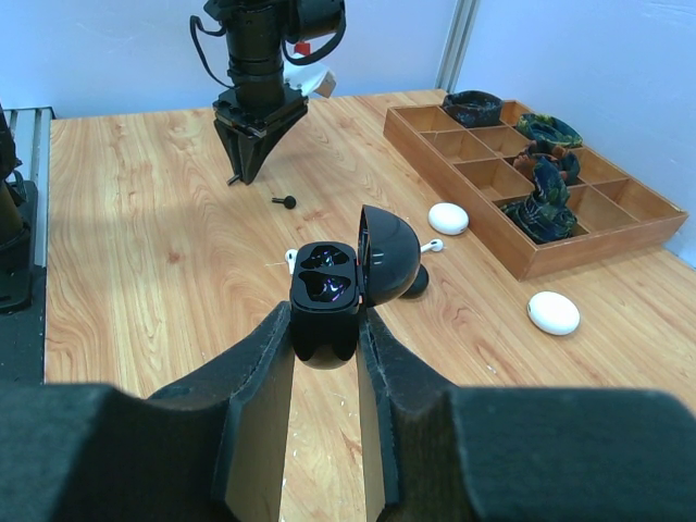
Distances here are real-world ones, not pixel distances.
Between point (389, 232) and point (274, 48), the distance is 0.38 m.
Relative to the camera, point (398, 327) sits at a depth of 0.41 m.
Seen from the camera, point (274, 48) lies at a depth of 0.44 m.
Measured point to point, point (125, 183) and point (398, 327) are 0.38 m apart.
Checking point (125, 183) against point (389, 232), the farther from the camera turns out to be point (125, 183).
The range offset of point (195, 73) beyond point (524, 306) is 0.24 m.
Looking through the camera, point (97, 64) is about 0.62 m away.
